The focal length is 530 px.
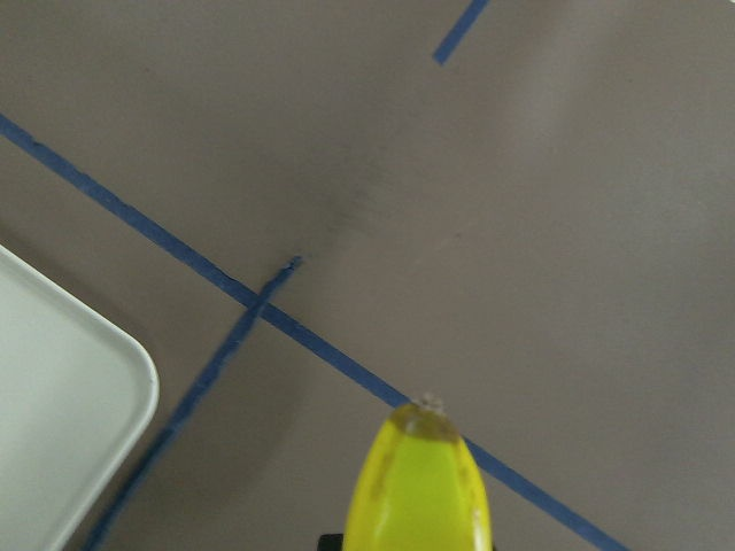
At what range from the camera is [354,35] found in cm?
36.1

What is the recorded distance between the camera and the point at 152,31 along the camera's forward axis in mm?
345

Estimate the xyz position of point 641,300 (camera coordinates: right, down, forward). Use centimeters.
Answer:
(18.1, 1.5, 35.2)

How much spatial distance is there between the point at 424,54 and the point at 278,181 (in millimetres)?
135

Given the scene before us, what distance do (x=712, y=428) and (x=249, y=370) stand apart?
297 mm

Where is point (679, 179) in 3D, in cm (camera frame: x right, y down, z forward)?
(21.8, -6.9, 37.1)

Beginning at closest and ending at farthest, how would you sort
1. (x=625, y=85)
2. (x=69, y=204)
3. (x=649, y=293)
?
(x=69, y=204), (x=649, y=293), (x=625, y=85)

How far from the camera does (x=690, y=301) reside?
35.6 centimetres

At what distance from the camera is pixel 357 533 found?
4.02 inches

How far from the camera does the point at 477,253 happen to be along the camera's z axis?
34.5 centimetres

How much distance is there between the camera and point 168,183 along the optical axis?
1.080 ft

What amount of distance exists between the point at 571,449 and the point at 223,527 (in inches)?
8.34

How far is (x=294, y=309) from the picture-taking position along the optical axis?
32.5cm

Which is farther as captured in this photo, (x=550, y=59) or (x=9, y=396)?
(x=550, y=59)

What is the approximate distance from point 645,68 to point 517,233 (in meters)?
0.164

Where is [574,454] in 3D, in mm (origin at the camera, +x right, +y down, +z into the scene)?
(128, 109, 329)

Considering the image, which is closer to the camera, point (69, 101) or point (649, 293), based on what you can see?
point (69, 101)

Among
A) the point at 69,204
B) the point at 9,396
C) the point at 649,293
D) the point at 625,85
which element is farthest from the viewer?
the point at 625,85

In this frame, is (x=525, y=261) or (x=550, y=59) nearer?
(x=525, y=261)

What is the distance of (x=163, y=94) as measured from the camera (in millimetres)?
339

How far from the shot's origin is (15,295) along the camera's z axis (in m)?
0.304

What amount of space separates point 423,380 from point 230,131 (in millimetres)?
198

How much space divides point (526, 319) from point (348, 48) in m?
0.215
